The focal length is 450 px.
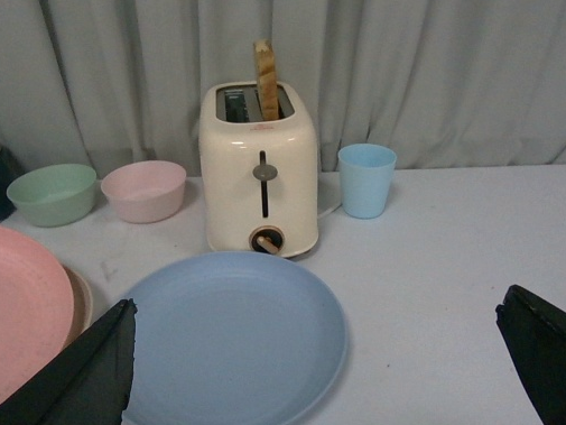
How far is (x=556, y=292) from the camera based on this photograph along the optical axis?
19.35 inches

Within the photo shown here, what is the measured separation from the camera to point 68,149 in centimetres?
66.5

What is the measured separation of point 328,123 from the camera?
67.1 centimetres

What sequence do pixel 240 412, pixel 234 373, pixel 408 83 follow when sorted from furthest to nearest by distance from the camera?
pixel 408 83
pixel 234 373
pixel 240 412

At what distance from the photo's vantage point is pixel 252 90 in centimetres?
58.7

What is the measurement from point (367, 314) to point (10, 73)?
54.8 centimetres

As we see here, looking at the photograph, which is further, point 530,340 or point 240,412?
point 240,412

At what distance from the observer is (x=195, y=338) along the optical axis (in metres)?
0.43

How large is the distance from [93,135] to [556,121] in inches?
27.98

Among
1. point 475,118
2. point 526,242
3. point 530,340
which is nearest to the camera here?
point 530,340

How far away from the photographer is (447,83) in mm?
650

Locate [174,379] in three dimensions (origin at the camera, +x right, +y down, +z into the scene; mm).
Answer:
(-95, 145, 387)

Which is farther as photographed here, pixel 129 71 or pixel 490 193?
pixel 490 193

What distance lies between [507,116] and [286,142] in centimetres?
41.9

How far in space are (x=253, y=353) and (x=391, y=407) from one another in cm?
12.7

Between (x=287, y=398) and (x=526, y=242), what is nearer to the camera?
(x=287, y=398)

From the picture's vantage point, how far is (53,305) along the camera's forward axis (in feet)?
1.50

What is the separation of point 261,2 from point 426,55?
9.40 inches

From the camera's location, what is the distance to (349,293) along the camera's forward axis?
0.49 metres

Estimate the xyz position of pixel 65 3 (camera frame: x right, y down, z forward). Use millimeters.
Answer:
(-276, -265, 545)

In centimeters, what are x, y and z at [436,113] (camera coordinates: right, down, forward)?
(23.1, -14.9, 67.8)

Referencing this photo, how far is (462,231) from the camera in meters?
0.59

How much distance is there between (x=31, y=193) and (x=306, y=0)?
464 millimetres
